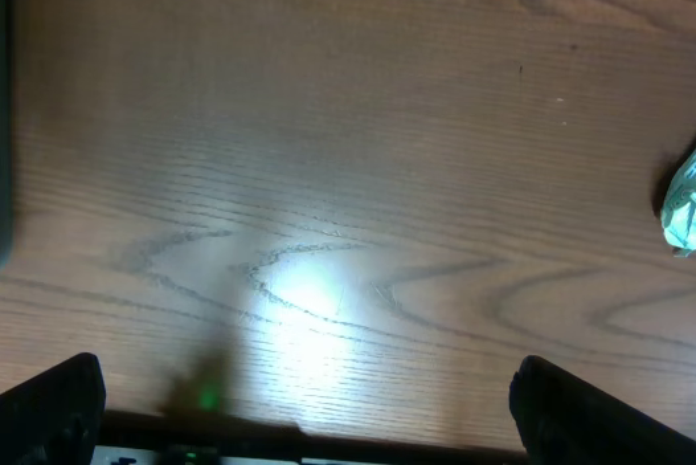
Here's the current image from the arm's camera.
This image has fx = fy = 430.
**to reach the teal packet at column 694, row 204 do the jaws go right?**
Yes.

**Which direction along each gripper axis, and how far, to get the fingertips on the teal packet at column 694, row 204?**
27.2 cm to the right / 4.5 cm down / 20.5 cm forward.

